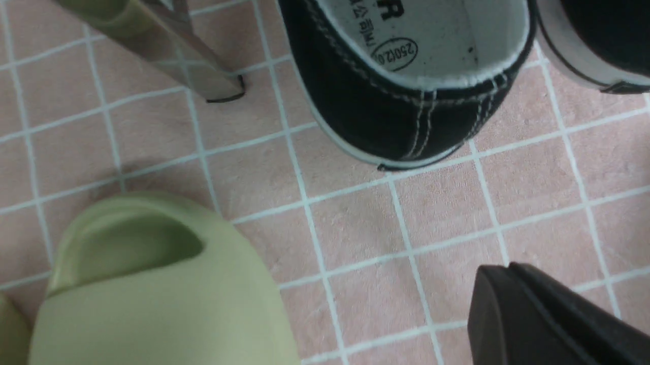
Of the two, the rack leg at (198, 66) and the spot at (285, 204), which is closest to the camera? rack leg at (198, 66)
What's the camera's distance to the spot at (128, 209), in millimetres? 235
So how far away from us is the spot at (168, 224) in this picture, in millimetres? 236
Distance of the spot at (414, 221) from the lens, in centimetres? 24.7
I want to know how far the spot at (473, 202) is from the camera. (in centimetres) 24.6
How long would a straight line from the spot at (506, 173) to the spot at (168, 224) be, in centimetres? 17.9
